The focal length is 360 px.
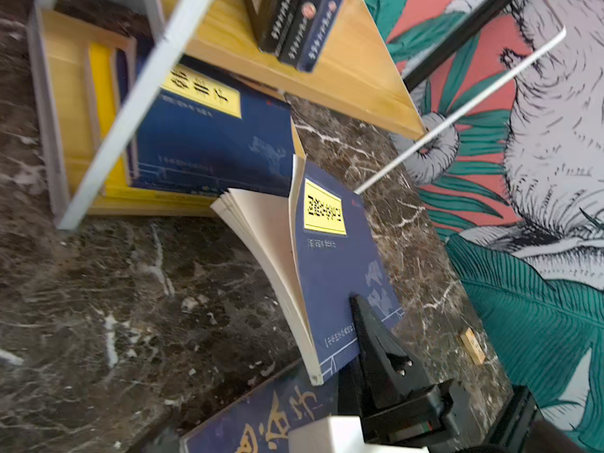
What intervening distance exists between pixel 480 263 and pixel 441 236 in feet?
0.373

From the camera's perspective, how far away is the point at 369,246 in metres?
0.339

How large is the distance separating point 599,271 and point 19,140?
889 mm

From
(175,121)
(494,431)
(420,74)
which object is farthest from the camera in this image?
(420,74)

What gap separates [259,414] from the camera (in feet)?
1.062

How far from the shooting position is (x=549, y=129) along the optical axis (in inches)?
26.95

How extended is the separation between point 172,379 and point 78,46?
301mm

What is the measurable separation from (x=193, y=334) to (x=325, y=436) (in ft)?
0.681

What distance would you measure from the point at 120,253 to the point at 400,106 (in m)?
0.307

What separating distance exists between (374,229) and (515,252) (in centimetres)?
36.5

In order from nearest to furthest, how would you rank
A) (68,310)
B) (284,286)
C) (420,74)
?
1. (284,286)
2. (68,310)
3. (420,74)

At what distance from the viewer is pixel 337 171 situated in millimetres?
641

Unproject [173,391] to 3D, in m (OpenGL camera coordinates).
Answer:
(-0.106, -0.132, -0.317)

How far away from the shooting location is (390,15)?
27.55 inches

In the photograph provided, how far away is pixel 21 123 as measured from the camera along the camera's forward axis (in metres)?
0.348

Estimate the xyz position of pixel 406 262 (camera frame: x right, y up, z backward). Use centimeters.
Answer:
(19.9, -6.4, -65.1)

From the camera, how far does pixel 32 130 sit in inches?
13.80

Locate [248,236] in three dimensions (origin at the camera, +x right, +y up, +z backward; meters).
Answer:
(-0.032, -0.006, -0.228)

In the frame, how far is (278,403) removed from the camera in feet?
1.129

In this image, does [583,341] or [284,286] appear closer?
[284,286]

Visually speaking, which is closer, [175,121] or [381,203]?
[175,121]

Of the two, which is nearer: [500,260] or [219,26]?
[219,26]

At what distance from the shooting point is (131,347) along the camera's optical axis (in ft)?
1.030
